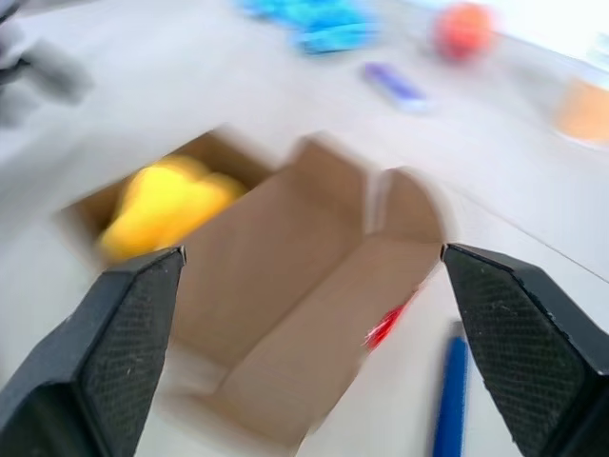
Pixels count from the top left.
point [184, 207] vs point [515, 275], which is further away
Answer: point [184, 207]
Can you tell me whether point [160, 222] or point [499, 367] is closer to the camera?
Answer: point [499, 367]
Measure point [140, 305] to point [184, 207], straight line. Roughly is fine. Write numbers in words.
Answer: twenty-one centimetres
